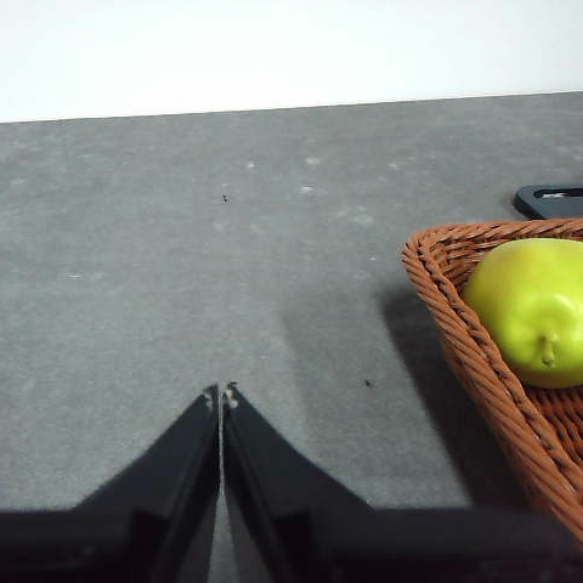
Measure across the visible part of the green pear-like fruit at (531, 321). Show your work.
Physical size ~ 6.8 cm
Edge pixels: (531, 238), (531, 385)
Size in the image = 385 - 238 = 147 px
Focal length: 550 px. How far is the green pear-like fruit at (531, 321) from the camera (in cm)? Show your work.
Depth = focal length * physical size / size in the image = 550 * 6.8 / 147 = 25.4 cm
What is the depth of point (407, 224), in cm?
45.2
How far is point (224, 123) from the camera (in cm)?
69.6
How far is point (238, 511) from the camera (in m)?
0.10
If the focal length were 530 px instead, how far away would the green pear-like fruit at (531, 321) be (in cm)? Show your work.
Depth = focal length * physical size / size in the image = 530 * 6.8 / 147 = 24.5 cm
